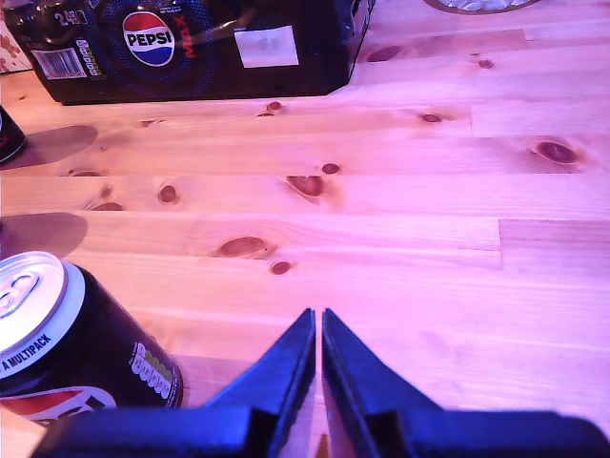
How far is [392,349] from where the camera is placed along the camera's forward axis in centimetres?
25.9

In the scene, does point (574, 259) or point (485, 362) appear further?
point (574, 259)

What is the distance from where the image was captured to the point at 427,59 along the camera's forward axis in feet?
1.528

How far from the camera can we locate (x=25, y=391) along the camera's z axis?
0.562 feet

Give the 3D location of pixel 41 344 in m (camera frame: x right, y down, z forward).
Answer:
(-0.106, 0.045, 0.170)

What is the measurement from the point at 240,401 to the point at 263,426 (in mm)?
20

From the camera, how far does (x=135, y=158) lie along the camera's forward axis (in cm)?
44.7

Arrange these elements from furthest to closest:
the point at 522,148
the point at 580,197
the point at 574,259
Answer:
the point at 522,148 → the point at 580,197 → the point at 574,259

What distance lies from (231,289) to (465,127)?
0.244m

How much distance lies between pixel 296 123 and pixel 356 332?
24.1cm

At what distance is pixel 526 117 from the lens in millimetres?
372

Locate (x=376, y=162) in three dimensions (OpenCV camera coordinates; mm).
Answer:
(56, -59, 373)

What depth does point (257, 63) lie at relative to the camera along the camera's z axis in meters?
0.447

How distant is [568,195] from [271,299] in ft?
0.735

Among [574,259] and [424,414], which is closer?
[424,414]

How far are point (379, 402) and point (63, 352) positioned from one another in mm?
149

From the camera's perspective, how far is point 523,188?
12.66 inches

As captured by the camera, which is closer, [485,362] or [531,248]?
[485,362]

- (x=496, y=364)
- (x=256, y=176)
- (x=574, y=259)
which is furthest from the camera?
(x=256, y=176)

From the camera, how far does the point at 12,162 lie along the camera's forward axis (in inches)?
19.25

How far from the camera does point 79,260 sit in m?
0.363

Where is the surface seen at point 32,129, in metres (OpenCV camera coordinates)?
(-0.343, -0.126, 0.533)

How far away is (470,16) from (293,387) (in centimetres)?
54.5
